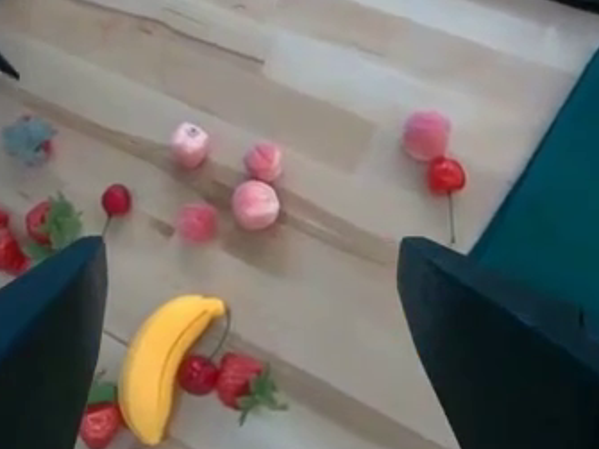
[request] Does moving the banana to the image centre require increasing its x-coordinate?
1. yes
2. no
[reply] 1. yes
[request] Where should a robot be, right or left of the banana, to push it away from the side edge of the picture it's nearest?
1. left
2. right
[reply] 1. left
